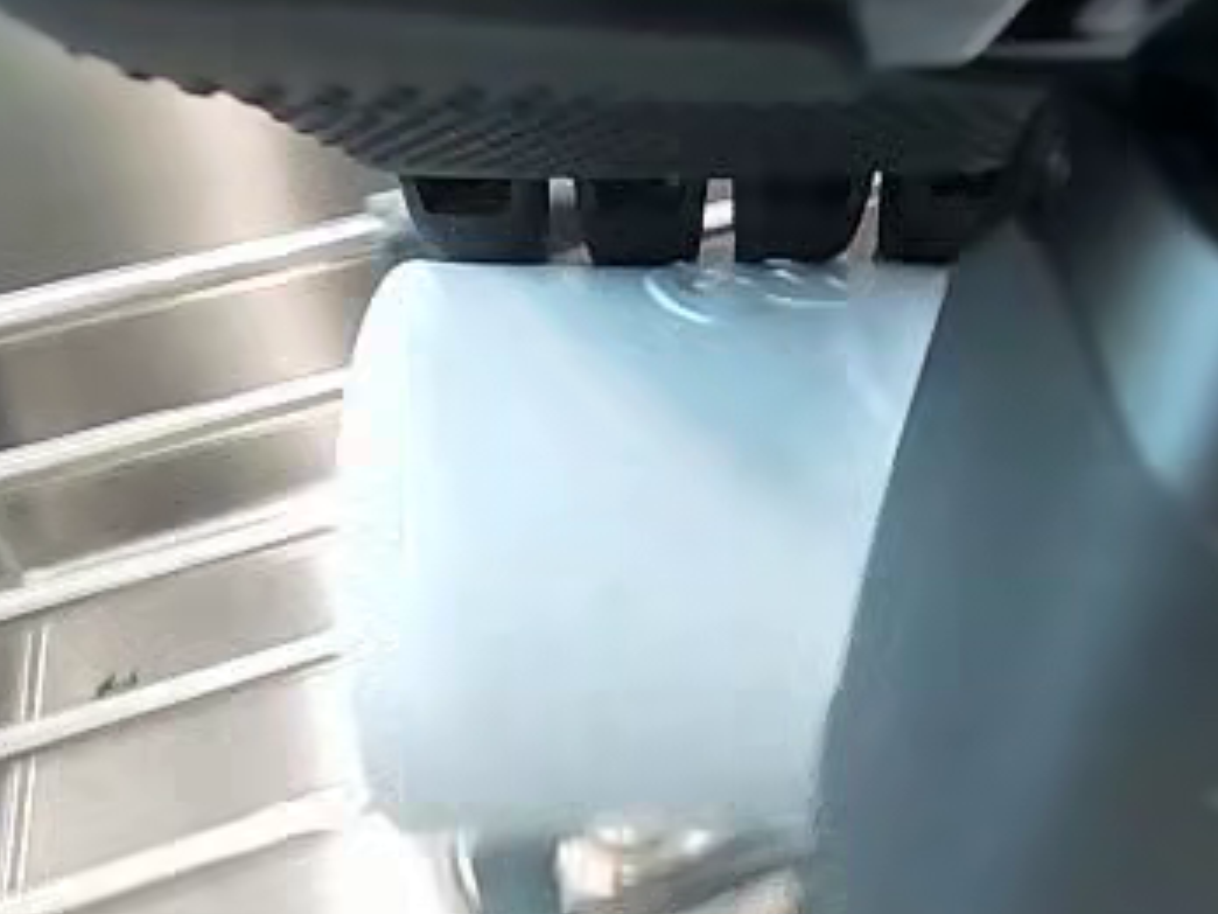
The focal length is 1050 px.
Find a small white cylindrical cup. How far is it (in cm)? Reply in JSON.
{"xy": [617, 471], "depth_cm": 8.9}
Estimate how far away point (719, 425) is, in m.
0.091
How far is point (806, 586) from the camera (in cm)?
8.6
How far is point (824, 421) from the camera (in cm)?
9.0
